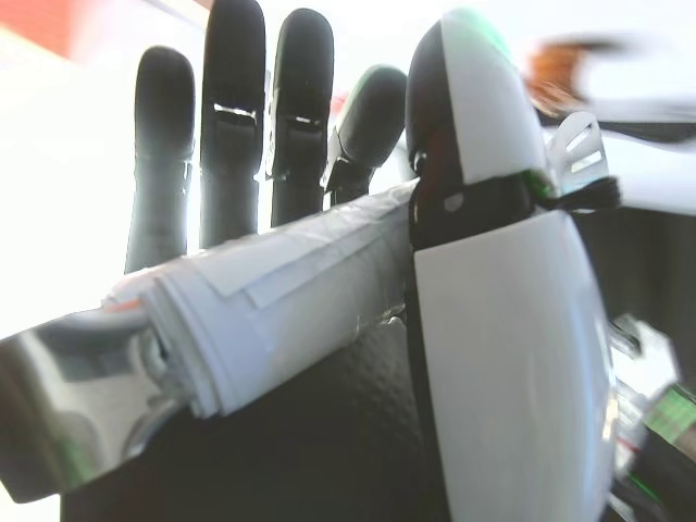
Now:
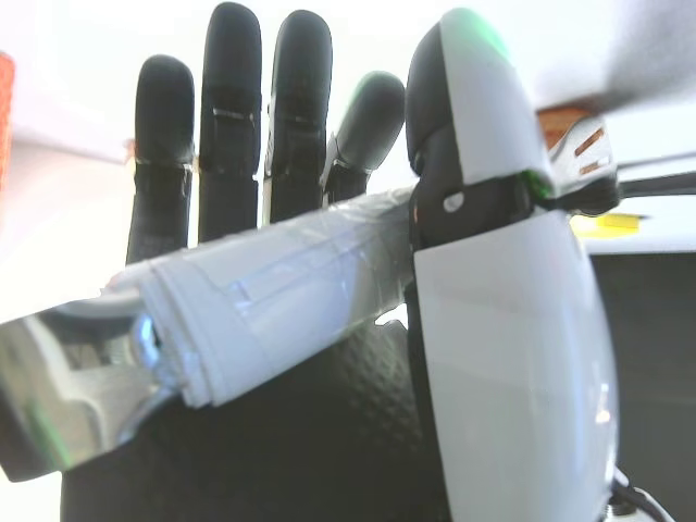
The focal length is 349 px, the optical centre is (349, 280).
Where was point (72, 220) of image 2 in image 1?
[78, 42]
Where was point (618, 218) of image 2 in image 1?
hidden
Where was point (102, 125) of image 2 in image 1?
out of view
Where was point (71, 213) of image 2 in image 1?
[77, 34]
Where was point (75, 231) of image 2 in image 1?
[79, 55]
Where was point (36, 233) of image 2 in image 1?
[38, 46]
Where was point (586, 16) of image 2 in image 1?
out of view
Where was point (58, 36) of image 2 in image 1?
out of view
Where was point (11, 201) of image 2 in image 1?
out of view
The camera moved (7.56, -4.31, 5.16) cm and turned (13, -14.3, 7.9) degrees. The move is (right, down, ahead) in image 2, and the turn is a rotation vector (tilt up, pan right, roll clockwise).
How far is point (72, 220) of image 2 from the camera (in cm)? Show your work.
Same point in image 1: (78, 42)
Lens distortion: too large to triangulate
Depth by eye ~ 28.3 cm
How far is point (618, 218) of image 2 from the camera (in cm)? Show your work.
Same point in image 1: hidden, so can't triangulate
Depth by eye ~ 34.9 cm
